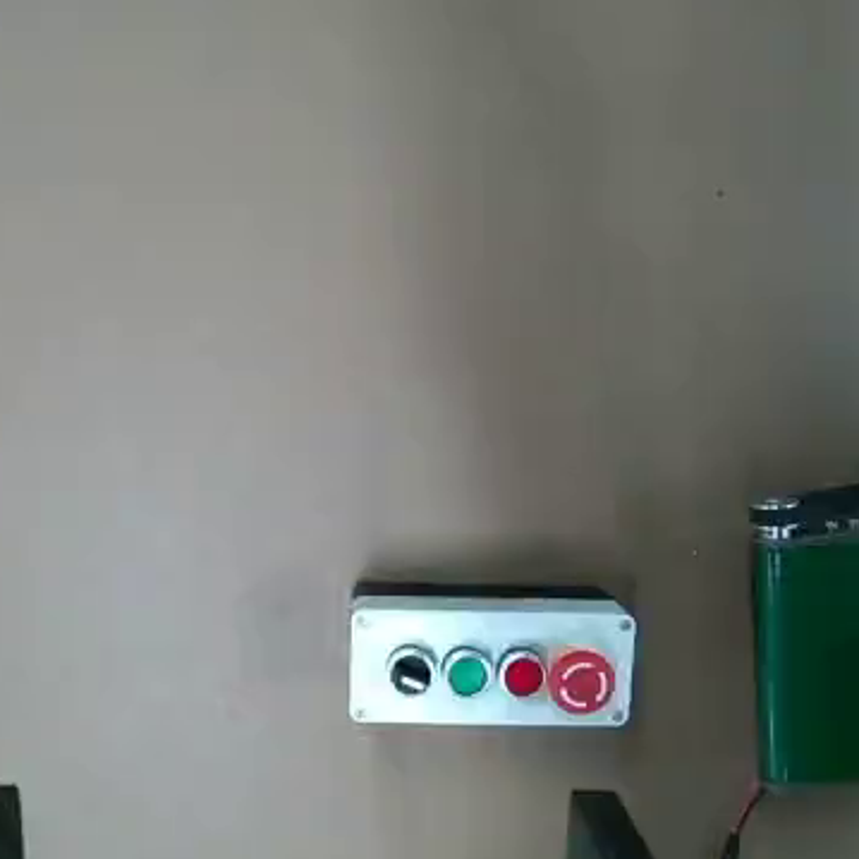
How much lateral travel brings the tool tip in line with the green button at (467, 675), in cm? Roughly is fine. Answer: 7 cm right
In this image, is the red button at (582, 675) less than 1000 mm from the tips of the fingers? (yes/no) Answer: yes
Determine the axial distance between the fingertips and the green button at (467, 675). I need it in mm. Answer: 383 mm
